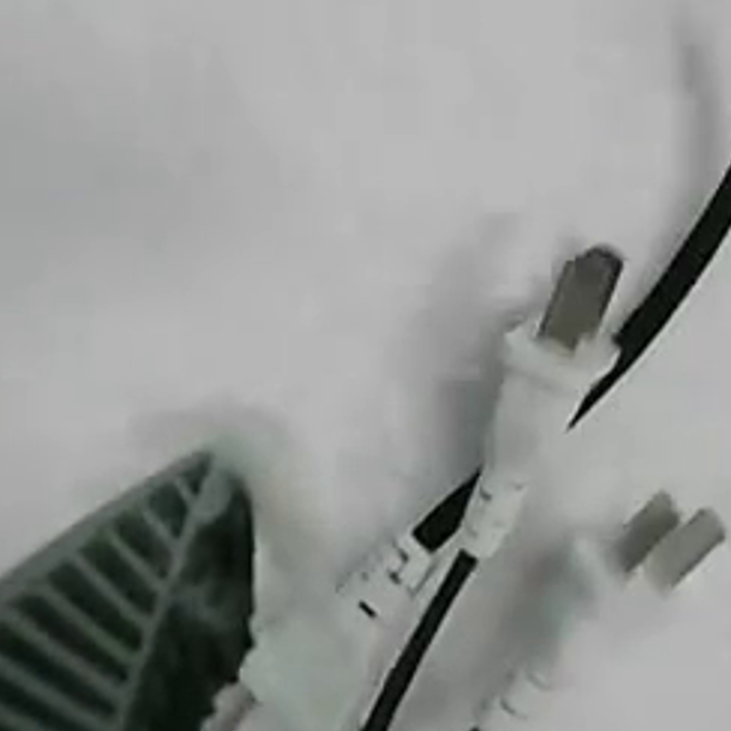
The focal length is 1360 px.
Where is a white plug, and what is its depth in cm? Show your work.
Position in the image: (657, 549)
Opposite edges: (555, 576), (612, 637)
Size in the image = sqrt((612 - 555)^2 + (637 - 576)^2) = 83 px
Physical size: about 1.4 cm
Depth = focal length * physical size / size in the image = 1360 * 1.4 / 83 = 22.9 cm
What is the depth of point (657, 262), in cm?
20.8
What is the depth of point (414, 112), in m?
0.209
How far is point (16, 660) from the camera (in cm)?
9.6
